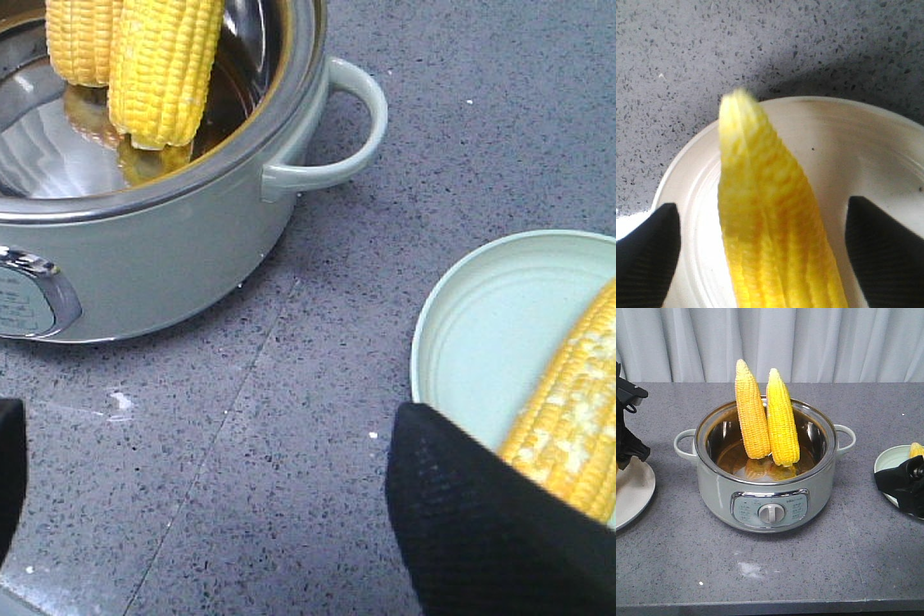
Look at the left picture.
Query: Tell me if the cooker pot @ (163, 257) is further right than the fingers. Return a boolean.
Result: false
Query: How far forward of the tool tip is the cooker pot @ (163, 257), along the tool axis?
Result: approx. 15.6 cm
